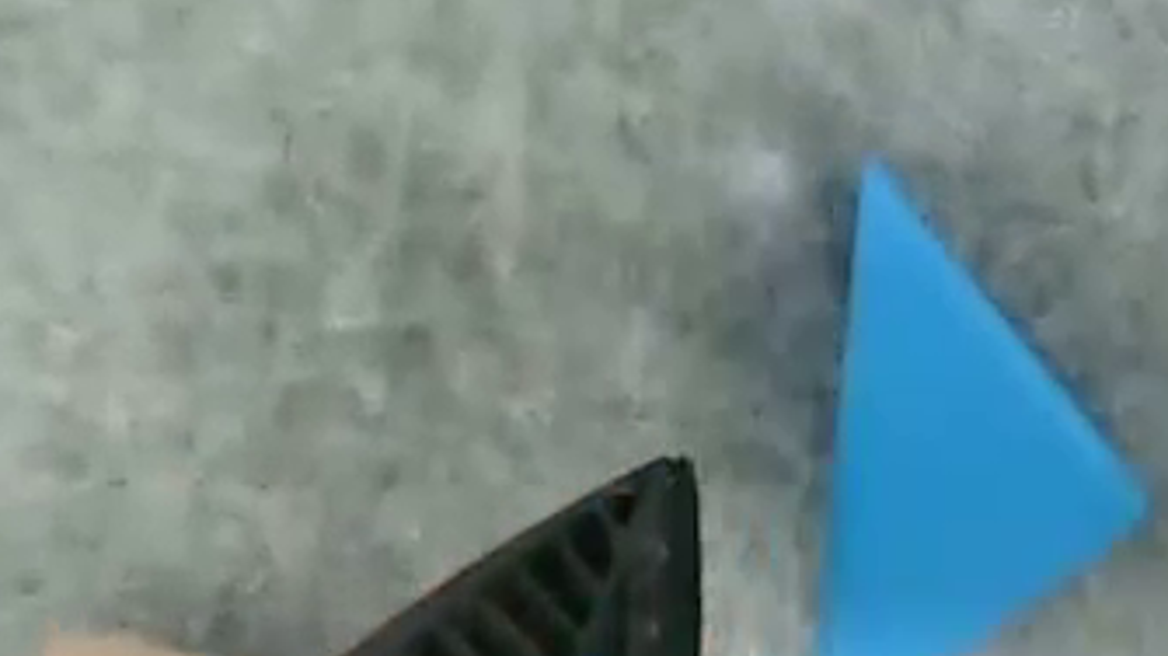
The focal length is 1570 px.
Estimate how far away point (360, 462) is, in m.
0.13
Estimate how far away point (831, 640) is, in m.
0.13
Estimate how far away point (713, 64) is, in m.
0.13
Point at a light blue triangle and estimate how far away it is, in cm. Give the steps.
Position in the image: (957, 455)
Edge pixels: (832, 459), (1145, 487)
Size in pixels = sqrt((1145 - 832)**2 + (487 - 459)**2) = 314 px
Real size ~ 2.5 cm
Distance from the camera = focal length * real size / size in pixels = 1570 * 2.5 / 314 = 12.5 cm
